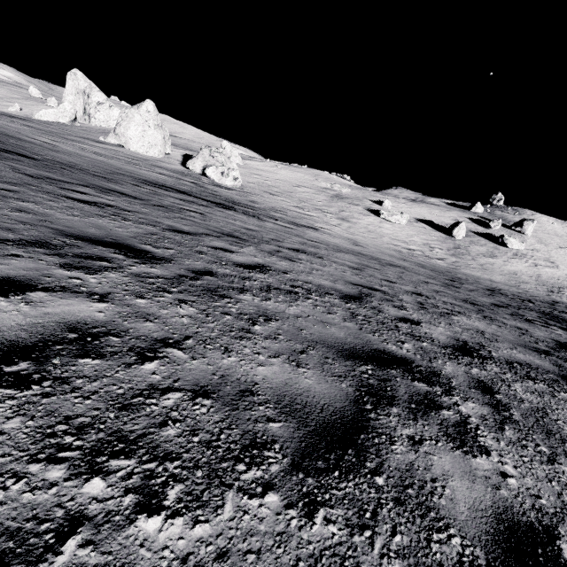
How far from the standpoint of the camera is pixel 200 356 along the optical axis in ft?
7.66

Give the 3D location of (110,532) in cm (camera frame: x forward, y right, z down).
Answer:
(110, -67, 96)

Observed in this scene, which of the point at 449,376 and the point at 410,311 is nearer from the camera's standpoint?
the point at 449,376

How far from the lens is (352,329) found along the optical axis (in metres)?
4.12

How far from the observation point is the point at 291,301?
441cm

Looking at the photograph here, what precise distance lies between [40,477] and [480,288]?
20754 mm

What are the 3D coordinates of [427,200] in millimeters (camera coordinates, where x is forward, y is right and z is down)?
(66875, 33960, -19540)

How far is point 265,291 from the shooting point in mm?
4480

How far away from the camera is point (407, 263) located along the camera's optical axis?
725 inches

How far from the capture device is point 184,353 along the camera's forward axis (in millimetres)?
2311

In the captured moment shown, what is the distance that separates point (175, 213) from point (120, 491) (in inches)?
336

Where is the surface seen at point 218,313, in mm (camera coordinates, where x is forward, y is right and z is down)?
(3195, -734, 335)

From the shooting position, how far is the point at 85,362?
6.12 feet

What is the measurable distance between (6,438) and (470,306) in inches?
445

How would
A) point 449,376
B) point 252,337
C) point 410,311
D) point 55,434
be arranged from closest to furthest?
point 55,434
point 252,337
point 449,376
point 410,311

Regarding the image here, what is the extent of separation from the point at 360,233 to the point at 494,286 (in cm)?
1208

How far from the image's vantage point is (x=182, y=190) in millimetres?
15461

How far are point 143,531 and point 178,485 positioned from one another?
219 millimetres

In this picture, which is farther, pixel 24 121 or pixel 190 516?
pixel 24 121

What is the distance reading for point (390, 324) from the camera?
4934mm

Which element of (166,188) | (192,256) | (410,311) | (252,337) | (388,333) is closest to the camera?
(252,337)

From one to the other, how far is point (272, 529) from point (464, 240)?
42.7 meters
